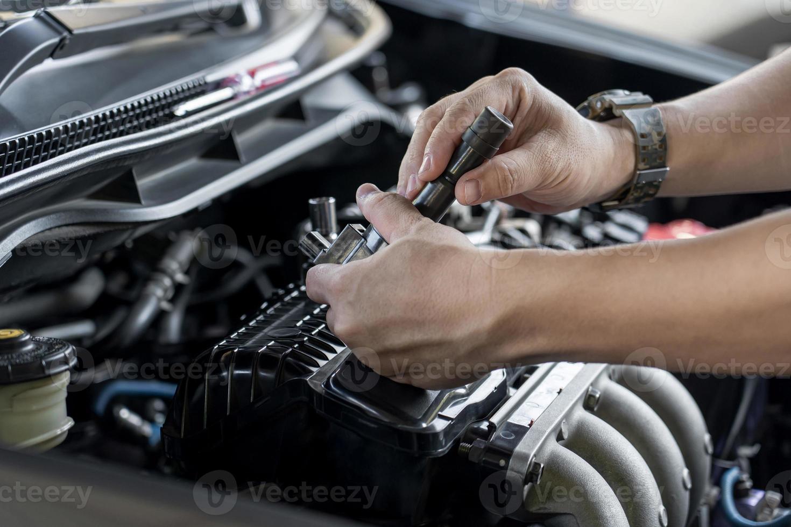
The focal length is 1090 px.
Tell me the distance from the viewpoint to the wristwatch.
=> approximately 748 mm
